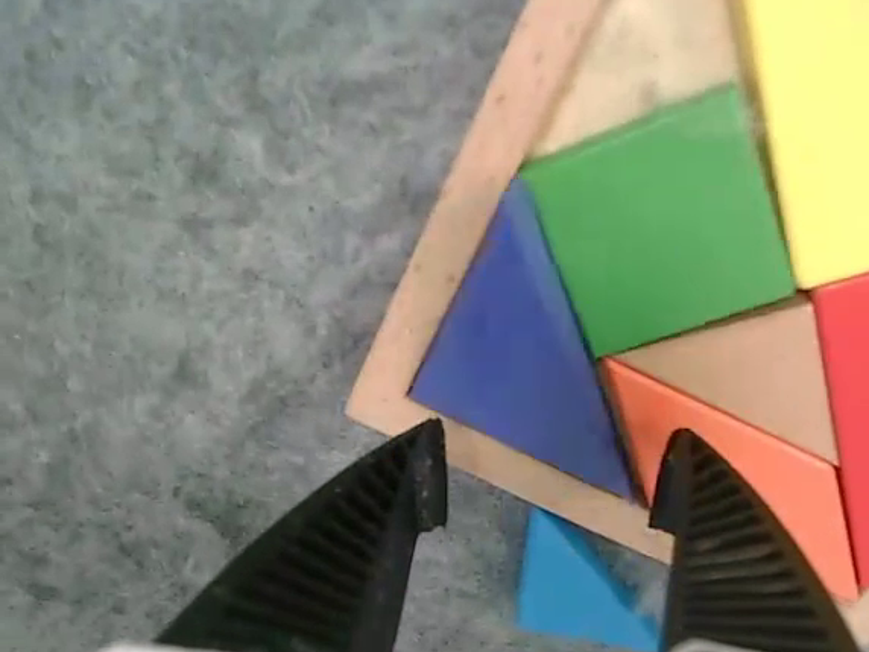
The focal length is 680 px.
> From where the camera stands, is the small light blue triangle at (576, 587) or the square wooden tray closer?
the square wooden tray
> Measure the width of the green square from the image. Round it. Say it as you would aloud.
four centimetres
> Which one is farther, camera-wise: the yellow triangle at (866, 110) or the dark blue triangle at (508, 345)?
the dark blue triangle
